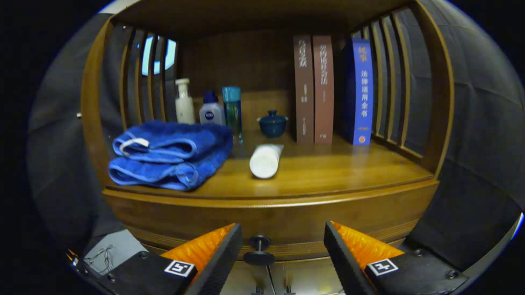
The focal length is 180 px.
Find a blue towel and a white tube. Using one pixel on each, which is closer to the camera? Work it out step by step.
Blue towel: pixel (178, 175), depth ≈ 17.5 cm
White tube: pixel (264, 163), depth ≈ 21.3 cm
Compare the depths: 17.5 < 21.3
Closer: blue towel
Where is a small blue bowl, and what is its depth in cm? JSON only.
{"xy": [273, 122], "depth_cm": 38.6}
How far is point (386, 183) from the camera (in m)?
0.195
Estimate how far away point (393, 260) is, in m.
0.062
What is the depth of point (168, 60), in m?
0.348
